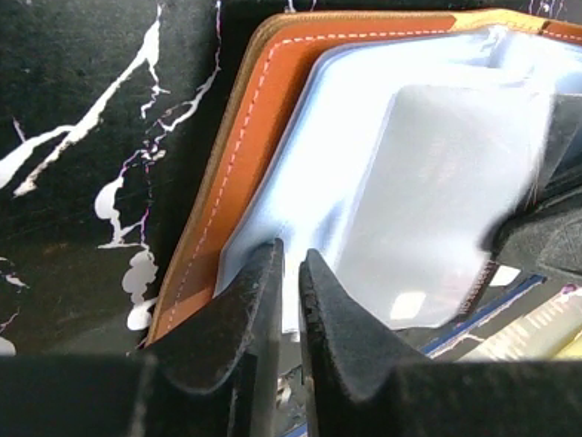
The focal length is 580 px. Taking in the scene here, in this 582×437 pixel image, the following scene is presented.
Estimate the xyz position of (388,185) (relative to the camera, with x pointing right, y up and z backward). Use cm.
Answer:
(2.5, 0.9, -14.7)

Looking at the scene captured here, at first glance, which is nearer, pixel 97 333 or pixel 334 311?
pixel 334 311

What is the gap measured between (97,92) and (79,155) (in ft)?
0.040

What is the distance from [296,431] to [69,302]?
0.638 feet

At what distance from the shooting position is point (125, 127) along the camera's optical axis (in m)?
0.101

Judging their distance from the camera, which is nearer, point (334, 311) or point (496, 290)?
point (334, 311)

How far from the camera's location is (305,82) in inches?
4.45

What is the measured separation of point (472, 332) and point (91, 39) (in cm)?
34.9

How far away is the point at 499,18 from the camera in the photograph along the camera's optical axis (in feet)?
0.464

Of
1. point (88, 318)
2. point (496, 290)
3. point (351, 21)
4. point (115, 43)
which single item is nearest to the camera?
point (115, 43)

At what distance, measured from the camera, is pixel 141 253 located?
0.417 ft

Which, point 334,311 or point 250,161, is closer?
point 334,311

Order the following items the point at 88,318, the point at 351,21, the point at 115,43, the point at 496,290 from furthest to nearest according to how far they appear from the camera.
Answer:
the point at 496,290 > the point at 88,318 > the point at 351,21 > the point at 115,43

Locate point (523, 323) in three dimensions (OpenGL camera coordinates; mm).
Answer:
(196, -88, -493)

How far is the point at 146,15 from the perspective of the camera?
8.9 cm

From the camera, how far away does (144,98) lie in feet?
0.328

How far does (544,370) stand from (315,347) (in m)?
0.057

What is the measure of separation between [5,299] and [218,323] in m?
0.047

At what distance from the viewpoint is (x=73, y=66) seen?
0.087 m

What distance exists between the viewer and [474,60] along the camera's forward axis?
5.62 inches

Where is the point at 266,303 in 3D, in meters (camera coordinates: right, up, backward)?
(-0.005, -0.016, -0.109)

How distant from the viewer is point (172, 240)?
0.131m
